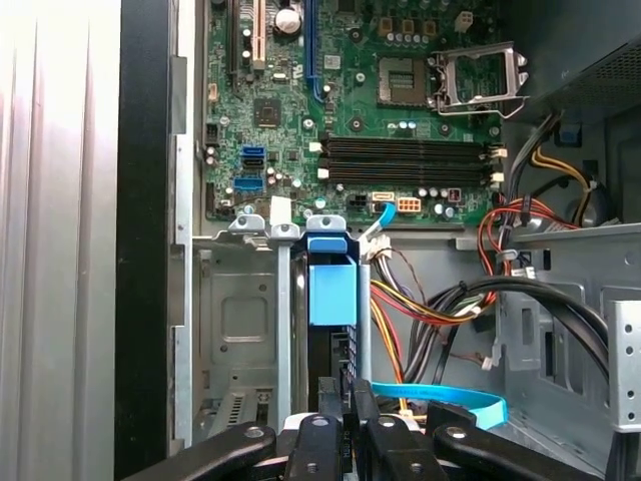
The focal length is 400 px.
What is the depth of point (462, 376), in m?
0.34
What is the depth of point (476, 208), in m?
0.33
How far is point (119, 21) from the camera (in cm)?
15.1
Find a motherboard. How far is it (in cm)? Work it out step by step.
Location: (335, 117)
Edges: (207, 104), (500, 115)
Span in pixels = √((500 − 207)² + (115 − 104)²) = 293 px
True span ≈ 24.2 cm
Depth = focal length × true span / span in pixels = 400 × 24.2 / 293 = 33.0 cm
